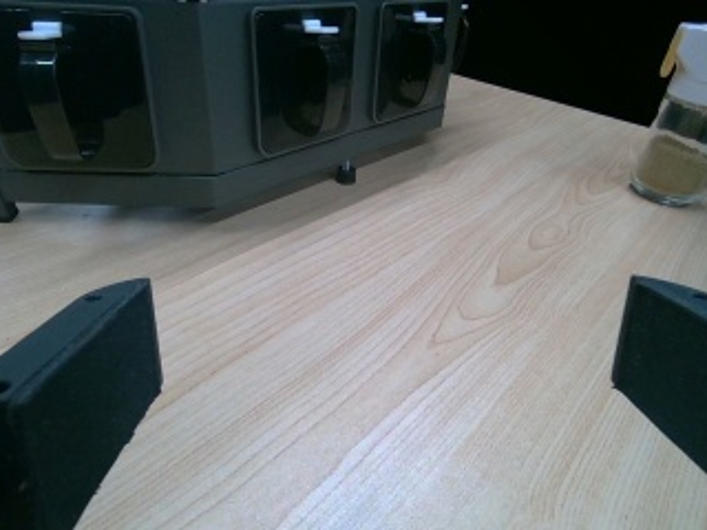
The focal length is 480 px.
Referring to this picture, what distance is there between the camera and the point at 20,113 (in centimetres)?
25.4

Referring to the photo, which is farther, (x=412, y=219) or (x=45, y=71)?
(x=412, y=219)

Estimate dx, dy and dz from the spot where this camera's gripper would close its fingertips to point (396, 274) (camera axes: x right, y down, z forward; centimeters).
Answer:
(2.2, -0.2, 18.6)

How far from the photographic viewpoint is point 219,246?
30.2cm

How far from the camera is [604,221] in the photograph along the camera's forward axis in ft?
1.33

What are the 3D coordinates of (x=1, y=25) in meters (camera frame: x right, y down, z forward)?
(-0.174, -0.118, 0.228)

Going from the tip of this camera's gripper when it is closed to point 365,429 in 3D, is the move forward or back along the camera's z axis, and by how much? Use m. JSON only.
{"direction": "forward", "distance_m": 0.086}

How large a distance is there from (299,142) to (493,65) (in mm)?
910

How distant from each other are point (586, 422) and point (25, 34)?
317 millimetres

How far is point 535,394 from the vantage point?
230 mm

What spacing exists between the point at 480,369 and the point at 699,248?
262mm

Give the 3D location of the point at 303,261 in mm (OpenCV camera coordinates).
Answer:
(-31, -2, 300)

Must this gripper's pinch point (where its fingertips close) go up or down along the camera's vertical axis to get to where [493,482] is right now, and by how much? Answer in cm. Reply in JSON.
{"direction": "down", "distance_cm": 7.6}

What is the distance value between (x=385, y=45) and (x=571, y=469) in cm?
30.1

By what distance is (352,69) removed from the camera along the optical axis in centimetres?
34.3

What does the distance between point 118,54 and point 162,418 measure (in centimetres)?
18.7

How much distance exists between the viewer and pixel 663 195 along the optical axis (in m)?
0.45

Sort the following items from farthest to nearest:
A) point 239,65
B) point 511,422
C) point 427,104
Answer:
point 427,104, point 239,65, point 511,422

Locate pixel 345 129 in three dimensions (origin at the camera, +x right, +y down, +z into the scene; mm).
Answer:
(-6, -106, 374)

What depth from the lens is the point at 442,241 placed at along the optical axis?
1.127 ft

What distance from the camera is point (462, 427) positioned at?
207 mm

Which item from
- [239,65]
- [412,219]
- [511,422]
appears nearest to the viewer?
[511,422]

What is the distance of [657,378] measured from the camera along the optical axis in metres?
0.09

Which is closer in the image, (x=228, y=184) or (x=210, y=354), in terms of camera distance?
(x=210, y=354)

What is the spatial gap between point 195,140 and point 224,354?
0.13m

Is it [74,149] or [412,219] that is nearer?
[74,149]

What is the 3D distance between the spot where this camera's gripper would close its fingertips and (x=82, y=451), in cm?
6.7
